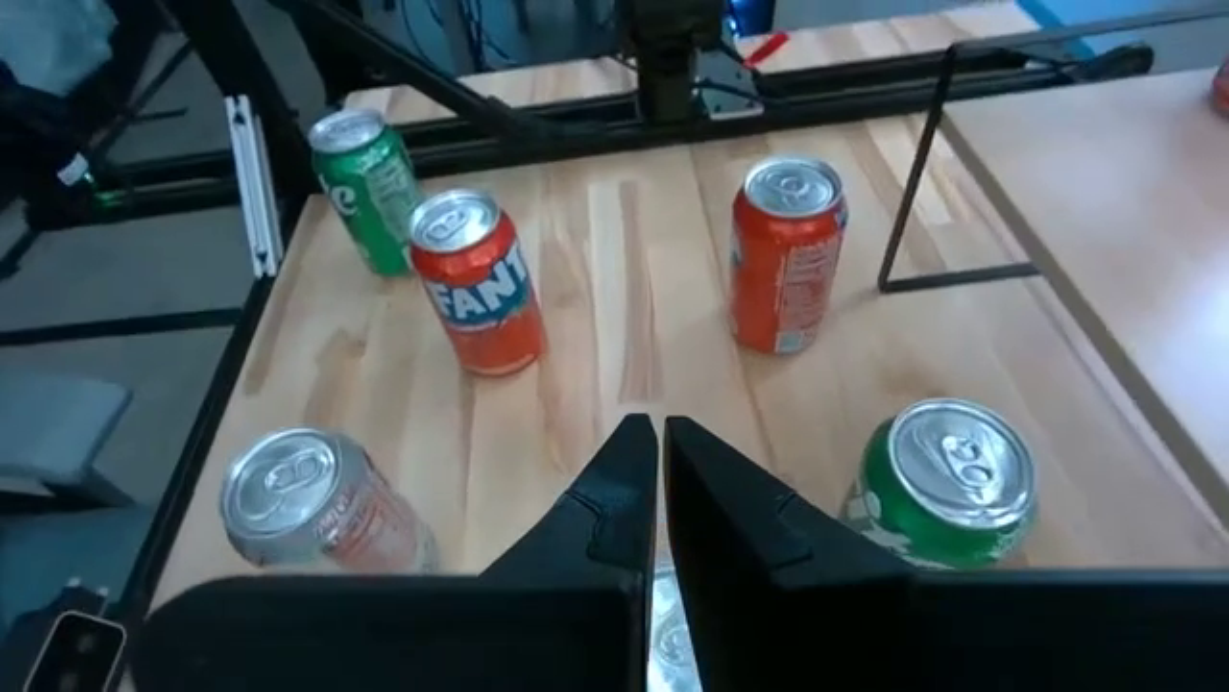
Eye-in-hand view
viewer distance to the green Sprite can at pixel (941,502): 22.8cm.
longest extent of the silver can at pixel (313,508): 8.1cm.
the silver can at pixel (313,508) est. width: 5.4cm.
